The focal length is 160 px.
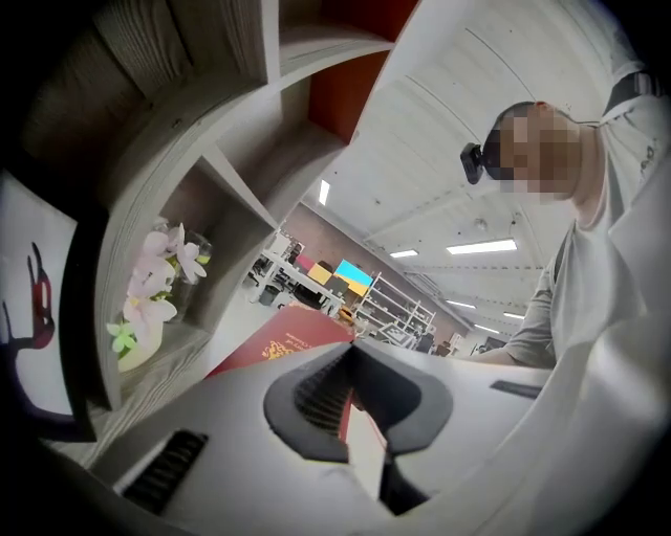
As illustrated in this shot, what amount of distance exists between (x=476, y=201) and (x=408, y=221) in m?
1.21

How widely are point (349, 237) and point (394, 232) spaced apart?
150.2 cm

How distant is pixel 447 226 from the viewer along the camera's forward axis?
2.31 meters

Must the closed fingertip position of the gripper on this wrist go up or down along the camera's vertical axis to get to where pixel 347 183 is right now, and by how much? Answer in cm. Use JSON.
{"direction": "up", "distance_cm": 165.8}

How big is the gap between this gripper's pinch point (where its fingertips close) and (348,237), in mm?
4676

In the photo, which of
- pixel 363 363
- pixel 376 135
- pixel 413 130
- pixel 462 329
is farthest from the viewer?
pixel 462 329

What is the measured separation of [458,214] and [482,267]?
1492 millimetres

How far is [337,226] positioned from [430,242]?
2605 millimetres

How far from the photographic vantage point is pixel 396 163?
6.003ft

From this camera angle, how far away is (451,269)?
11.123ft

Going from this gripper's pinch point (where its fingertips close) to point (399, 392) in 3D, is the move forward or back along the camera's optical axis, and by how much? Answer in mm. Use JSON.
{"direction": "back", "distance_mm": 50}

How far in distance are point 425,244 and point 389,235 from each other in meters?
0.92

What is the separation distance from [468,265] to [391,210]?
2.01m

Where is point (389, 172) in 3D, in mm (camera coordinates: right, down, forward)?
(691, -1370, 2036)

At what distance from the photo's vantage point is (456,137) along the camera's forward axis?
1063 mm

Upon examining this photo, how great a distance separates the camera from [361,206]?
132.12 inches

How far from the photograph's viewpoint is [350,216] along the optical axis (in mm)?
4071

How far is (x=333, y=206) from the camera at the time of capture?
13.457ft

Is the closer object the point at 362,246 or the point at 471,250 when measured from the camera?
the point at 471,250

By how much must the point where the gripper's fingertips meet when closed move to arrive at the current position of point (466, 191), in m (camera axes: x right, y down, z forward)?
(1.412, -0.921, 1.320)

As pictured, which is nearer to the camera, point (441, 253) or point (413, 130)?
point (413, 130)

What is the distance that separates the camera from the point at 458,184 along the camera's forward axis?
152.9 centimetres

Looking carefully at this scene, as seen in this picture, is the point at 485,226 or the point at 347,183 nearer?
the point at 485,226

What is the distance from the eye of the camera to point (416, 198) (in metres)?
2.19

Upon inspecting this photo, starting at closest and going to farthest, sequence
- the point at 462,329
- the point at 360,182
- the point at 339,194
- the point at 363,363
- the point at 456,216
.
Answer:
1. the point at 363,363
2. the point at 456,216
3. the point at 360,182
4. the point at 339,194
5. the point at 462,329

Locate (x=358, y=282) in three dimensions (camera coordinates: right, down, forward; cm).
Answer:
(45.5, 42.7, 431.8)

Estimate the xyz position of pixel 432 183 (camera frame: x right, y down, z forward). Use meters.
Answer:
(1.196, -1.097, 1.778)
